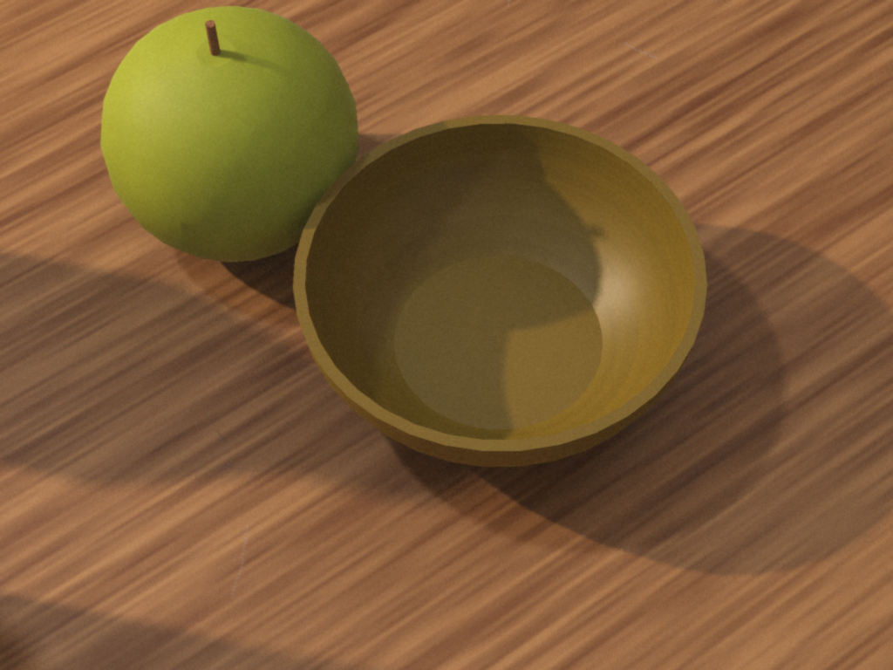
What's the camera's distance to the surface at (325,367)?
40.0 cm.
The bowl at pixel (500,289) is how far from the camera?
45.0 cm.
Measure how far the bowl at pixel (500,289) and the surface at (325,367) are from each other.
6.9 cm.
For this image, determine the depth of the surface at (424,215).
45.2 cm.
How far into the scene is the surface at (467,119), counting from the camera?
44.3 cm.
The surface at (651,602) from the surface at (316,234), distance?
12.4 cm.
